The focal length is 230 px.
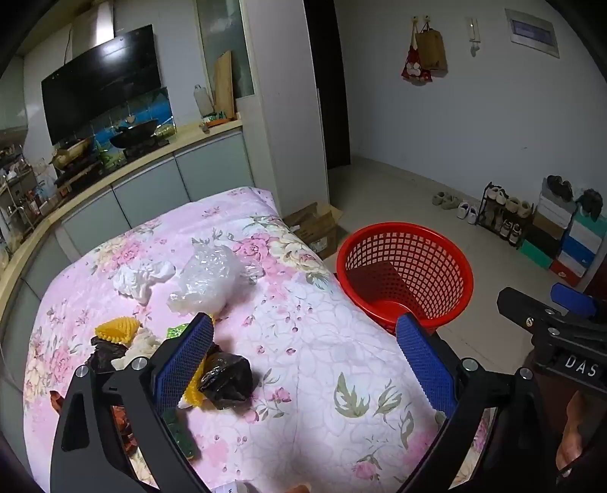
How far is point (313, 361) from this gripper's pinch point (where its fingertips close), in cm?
9.8

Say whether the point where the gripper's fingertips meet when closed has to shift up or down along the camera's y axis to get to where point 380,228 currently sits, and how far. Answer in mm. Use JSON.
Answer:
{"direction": "up", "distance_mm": 75}

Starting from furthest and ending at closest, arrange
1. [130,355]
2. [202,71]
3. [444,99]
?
[444,99] → [202,71] → [130,355]

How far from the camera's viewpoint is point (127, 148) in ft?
3.144

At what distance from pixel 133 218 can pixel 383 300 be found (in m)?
1.179

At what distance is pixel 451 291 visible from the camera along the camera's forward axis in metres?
0.316

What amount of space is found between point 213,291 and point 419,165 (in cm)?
211.7

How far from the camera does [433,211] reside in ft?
5.036

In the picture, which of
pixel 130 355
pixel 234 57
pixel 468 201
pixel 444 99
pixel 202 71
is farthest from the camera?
pixel 468 201

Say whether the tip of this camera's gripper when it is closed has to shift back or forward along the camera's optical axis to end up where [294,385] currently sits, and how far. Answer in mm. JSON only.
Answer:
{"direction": "forward", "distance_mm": 56}

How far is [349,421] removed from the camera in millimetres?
156

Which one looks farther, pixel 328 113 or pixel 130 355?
pixel 328 113

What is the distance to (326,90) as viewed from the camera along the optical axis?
72.22 inches

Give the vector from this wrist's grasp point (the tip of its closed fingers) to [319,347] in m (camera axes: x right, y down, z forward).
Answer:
(0.016, 0.057, 0.081)

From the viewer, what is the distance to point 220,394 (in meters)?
0.147

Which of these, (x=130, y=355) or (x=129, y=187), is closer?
(x=130, y=355)

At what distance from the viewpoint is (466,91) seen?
106.8 cm

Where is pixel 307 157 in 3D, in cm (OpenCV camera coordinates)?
(2.5, -47.6, 110.9)

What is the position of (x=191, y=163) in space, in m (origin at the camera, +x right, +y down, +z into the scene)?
(-0.564, -0.448, 1.025)

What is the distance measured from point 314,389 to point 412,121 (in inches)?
83.03

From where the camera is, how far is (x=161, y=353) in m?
0.072

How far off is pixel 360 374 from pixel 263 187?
3.840 ft

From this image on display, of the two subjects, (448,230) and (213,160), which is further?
(448,230)

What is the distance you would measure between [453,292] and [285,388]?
0.943 feet

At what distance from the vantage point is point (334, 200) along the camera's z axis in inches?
71.03

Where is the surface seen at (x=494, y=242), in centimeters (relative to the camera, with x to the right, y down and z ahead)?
(130.3, -6.7, 119.8)

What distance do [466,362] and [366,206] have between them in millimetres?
1722
